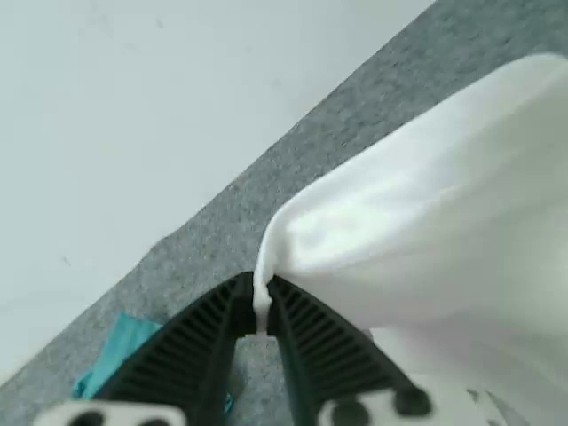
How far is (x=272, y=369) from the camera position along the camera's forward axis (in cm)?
25.0

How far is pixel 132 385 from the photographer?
0.267 feet

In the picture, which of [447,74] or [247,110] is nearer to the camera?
[447,74]

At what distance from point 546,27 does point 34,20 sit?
310mm

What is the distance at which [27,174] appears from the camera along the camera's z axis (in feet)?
0.957

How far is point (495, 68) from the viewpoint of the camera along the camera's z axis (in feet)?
0.843

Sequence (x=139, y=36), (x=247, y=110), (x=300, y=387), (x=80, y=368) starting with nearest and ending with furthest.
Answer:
(x=300, y=387) < (x=139, y=36) < (x=247, y=110) < (x=80, y=368)

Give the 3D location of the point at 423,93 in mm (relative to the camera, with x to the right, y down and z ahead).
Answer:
(98, -84, 280)

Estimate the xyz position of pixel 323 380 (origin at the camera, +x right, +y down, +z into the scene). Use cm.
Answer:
(0.9, 3.5, 8.4)

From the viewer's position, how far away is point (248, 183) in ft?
1.126

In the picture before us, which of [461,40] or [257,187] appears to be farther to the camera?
[257,187]

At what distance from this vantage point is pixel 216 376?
9.1 cm

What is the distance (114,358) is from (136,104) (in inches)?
7.05

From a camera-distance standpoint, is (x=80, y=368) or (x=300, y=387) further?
(x=80, y=368)

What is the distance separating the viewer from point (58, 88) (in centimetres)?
26.2

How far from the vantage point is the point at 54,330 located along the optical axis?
0.392m

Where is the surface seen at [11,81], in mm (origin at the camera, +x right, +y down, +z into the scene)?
(-169, -83, 249)

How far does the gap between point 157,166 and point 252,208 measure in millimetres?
83

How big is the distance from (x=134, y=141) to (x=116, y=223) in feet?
0.257

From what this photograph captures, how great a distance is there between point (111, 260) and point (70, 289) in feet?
0.158

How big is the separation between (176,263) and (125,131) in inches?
4.66

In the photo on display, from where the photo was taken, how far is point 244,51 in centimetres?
29.0

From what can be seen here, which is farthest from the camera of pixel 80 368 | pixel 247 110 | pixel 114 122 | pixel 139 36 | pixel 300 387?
pixel 80 368
